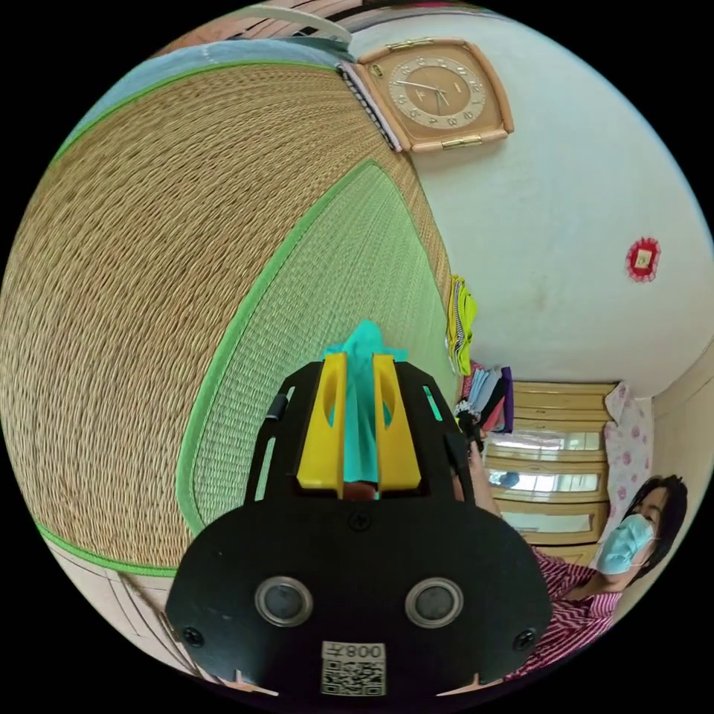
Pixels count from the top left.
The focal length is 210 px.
(1) Depth estimate for the spot at pixel (413, 201), please. Reply in plain English.
Solution: Close to 491 millimetres.
(2) Camera-to-spot at pixel (468, 515) range? Reply in plain English.
Solution: I'd estimate 45 millimetres.
(3) Tell me the distance between the camera and the spot at pixel (486, 358). Reply in plain English.
Solution: The depth is 1503 millimetres.
(4) How far away does the spot at pixel (512, 342) sit from the point where this was shot? Reply in plain English.
Solution: Roughly 1210 millimetres.
(5) What's the camera's distance to the spot at pixel (529, 323)? Reply in plain English.
Solution: Roughly 990 millimetres from the viewpoint.
